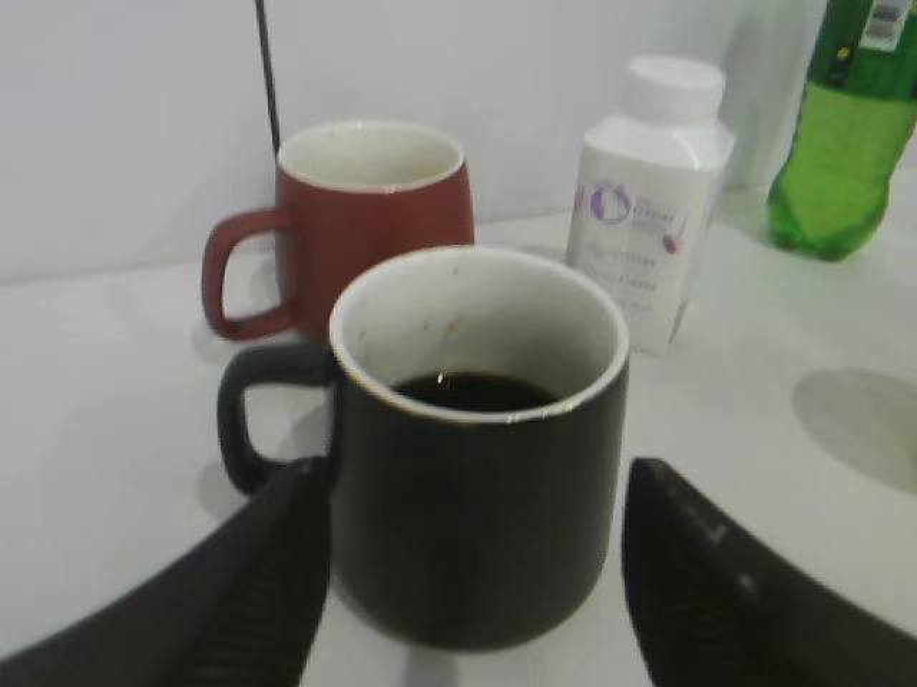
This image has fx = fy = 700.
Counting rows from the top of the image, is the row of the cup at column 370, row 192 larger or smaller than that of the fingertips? Smaller.
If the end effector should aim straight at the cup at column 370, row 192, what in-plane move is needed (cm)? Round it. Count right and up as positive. (-4, +2)
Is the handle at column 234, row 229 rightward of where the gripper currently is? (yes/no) No.
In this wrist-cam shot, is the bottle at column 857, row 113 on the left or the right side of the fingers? right
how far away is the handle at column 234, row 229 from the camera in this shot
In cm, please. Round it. 27
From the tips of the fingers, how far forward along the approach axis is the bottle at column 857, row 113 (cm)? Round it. 27
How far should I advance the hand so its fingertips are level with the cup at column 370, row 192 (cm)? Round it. 16
